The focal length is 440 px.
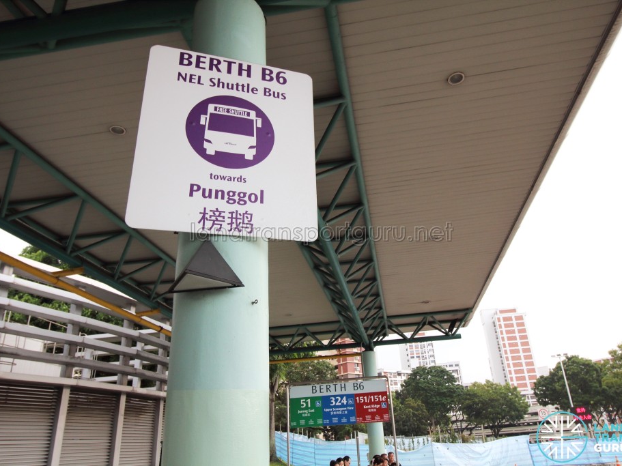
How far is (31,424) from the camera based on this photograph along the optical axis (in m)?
8.11

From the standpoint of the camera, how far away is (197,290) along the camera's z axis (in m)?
2.27

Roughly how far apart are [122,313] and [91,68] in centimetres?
725

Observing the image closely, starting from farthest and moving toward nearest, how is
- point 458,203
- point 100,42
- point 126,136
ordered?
point 458,203 → point 126,136 → point 100,42

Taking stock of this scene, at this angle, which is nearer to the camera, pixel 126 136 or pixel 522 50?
pixel 522 50

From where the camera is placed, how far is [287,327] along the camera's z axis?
1612cm

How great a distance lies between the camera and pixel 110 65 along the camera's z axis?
5.07 meters

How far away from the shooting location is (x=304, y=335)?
16995 mm

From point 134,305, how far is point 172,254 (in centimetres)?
326

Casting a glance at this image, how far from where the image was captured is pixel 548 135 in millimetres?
6464

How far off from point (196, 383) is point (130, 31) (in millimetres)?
2814

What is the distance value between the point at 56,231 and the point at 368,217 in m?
6.22

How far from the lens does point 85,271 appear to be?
9562mm

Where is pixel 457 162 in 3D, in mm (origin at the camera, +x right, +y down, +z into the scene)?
(2369, -1149, 7014)

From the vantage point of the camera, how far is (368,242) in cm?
940

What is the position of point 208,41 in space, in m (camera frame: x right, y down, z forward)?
(-0.64, -1.20, 2.76)

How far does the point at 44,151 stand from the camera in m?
6.50

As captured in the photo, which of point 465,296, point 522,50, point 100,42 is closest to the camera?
point 100,42

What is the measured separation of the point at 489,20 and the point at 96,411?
33.2 ft

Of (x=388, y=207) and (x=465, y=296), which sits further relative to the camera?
(x=465, y=296)

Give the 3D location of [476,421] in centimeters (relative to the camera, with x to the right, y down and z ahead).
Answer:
(2465, 2818, 6447)

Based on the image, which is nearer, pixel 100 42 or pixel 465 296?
pixel 100 42

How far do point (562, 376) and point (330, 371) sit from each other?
38996 mm
